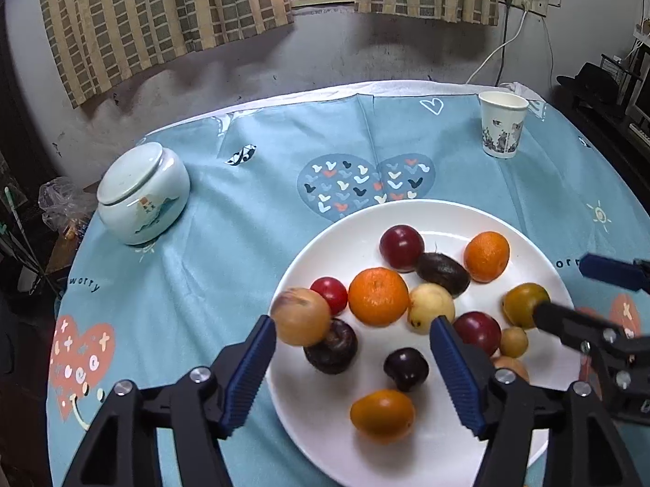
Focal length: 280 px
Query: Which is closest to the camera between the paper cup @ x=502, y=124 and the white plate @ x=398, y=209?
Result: the white plate
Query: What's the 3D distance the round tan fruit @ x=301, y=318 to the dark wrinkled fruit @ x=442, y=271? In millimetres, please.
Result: around 107 millimetres
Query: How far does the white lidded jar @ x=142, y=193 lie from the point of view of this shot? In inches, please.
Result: around 9.8 inches
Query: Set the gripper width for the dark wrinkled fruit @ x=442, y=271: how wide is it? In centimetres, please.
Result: around 2.3 centimetres
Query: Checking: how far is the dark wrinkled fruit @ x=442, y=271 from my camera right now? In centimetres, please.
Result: around 20.4 centimetres
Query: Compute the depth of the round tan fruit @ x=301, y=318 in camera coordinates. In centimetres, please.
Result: around 18.1 centimetres
